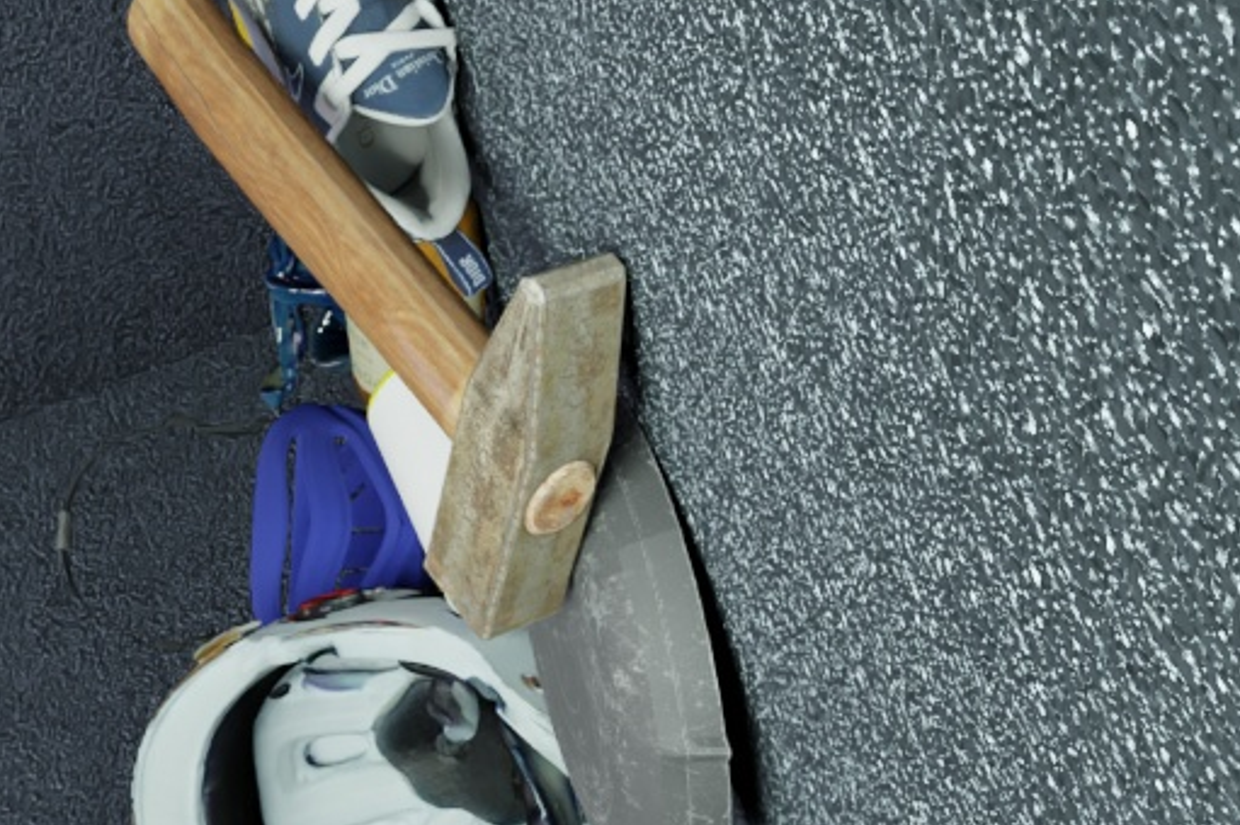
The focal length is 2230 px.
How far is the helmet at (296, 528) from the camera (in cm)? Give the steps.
Opposite edges: (50, 542), (405, 508)
Physical span: about 19.5 cm
Span in pixels = sqrt((405 - 50)^2 + (542 - 508)^2) = 357 px
Depth = focal length * physical span / span in pixels = 2230 * 19.5 / 357 = 121.8 cm
